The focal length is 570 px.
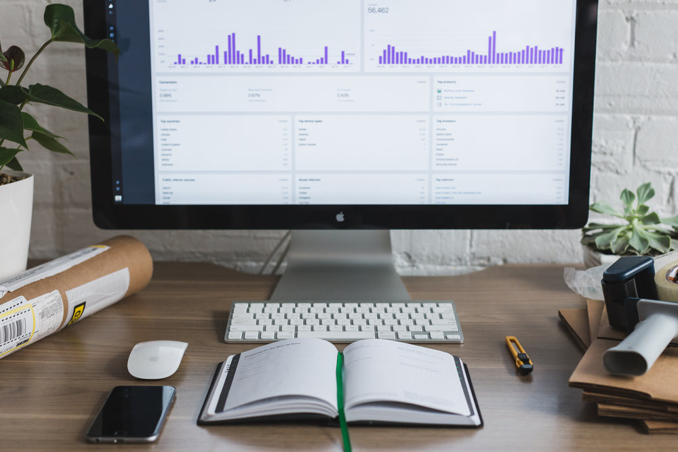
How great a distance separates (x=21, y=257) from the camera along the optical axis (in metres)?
0.75

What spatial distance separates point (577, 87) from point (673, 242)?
0.28m

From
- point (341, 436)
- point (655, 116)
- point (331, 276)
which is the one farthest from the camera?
point (655, 116)

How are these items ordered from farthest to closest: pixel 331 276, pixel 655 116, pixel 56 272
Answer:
pixel 655 116, pixel 331 276, pixel 56 272

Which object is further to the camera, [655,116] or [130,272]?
[655,116]

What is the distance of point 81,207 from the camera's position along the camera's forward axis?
1.06 meters

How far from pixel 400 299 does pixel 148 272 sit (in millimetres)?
368

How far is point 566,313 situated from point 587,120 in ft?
0.86

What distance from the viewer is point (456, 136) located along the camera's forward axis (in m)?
0.78

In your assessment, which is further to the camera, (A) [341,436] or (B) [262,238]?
(B) [262,238]

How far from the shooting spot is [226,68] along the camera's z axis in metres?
0.76

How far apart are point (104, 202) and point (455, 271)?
2.05 feet

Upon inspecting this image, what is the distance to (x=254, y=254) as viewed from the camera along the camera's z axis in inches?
42.5

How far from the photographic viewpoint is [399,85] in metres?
0.76

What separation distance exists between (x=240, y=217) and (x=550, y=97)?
1.49 feet

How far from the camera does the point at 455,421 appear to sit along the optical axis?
49cm

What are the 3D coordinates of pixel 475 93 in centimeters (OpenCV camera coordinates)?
(18, -18, 76)

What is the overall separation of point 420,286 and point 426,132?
0.24m

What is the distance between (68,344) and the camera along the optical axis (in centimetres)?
66

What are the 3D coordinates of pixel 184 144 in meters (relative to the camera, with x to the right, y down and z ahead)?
(-0.21, -0.11, 0.78)

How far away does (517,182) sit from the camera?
79cm

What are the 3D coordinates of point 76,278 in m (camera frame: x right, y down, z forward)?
(-0.33, 0.06, 0.70)

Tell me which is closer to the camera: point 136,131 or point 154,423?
point 154,423
